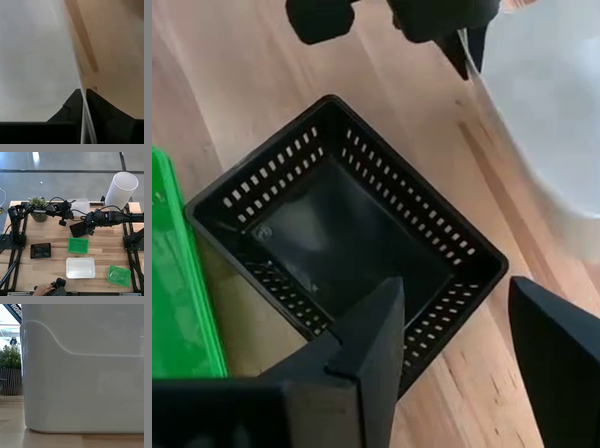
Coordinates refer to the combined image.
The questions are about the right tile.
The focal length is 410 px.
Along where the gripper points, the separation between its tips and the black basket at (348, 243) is 17 centimetres.
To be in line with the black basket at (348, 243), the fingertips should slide 6 centimetres left.
